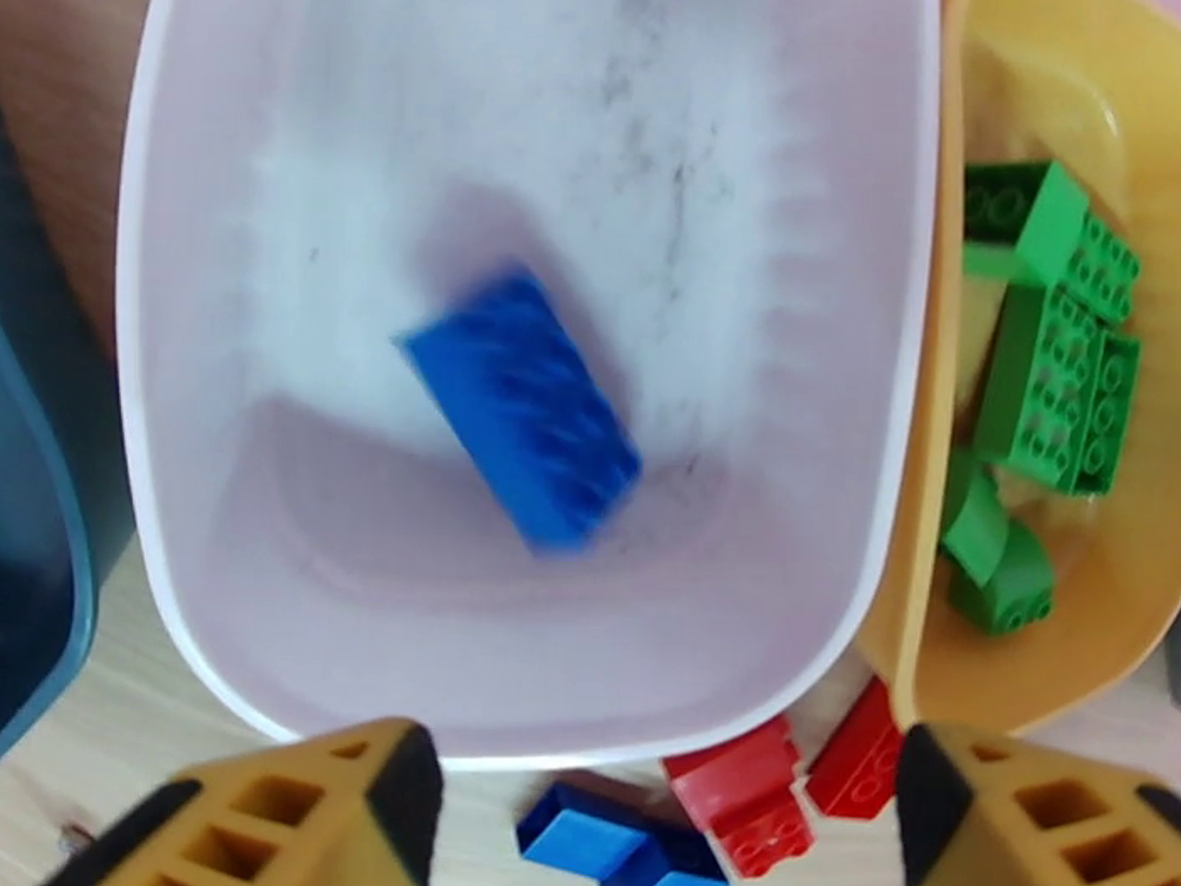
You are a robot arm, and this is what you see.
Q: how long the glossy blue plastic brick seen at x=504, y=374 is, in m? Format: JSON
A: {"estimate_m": 0.063}
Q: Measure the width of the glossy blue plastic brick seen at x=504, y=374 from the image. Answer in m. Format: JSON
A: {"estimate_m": 0.035}
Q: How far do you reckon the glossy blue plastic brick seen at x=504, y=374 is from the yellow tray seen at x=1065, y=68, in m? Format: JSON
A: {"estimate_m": 0.226}
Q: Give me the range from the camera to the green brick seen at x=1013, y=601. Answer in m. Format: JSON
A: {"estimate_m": 0.225}
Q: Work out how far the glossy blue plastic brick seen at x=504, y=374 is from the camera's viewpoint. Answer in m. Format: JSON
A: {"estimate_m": 0.165}
